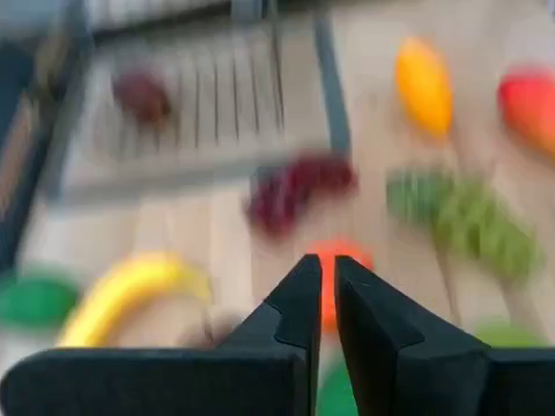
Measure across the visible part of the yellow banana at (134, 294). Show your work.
True span: about 13.6 cm
Opposite edges: (67, 322), (193, 270)
Span in pixels = sqrt((193 - 67)^2 + (322 - 270)^2) = 136 px
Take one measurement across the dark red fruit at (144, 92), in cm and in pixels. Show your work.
True span: about 5.7 cm
Opposite edges: (129, 113), (155, 79)
Span in pixels = sqrt((155 - 129)^2 + (113 - 79)^2) = 43 px
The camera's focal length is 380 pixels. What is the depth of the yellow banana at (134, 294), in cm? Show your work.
Depth = focal length * true span / span in pixels = 380 * 13.6 / 136 = 38.0 cm
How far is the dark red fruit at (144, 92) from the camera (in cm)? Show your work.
Depth = focal length * true span / span in pixels = 380 * 5.7 / 43 = 50.4 cm
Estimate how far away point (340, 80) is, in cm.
49.7
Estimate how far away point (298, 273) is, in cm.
9.4
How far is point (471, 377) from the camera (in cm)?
3.9
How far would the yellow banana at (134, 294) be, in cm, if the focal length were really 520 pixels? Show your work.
Depth = focal length * true span / span in pixels = 520 * 13.6 / 136 = 52.0 cm
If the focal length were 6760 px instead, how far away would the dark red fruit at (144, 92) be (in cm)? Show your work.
Depth = focal length * true span / span in pixels = 6760 * 5.7 / 43 = 896.1 cm
